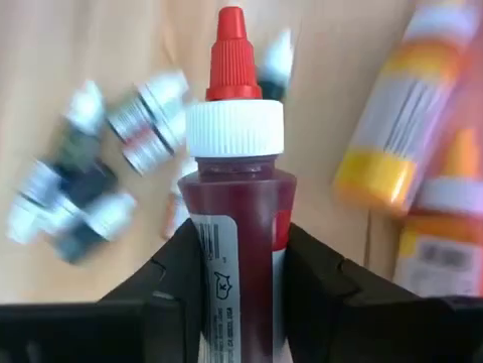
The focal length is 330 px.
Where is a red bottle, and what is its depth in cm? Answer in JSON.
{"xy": [237, 192], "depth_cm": 7.7}
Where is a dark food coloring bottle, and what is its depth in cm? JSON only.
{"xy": [108, 216], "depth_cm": 17.2}
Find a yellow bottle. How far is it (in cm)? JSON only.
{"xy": [378, 176], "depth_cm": 13.7}
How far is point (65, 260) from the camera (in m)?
0.17
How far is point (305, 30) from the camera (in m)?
0.18
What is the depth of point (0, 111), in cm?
20.1
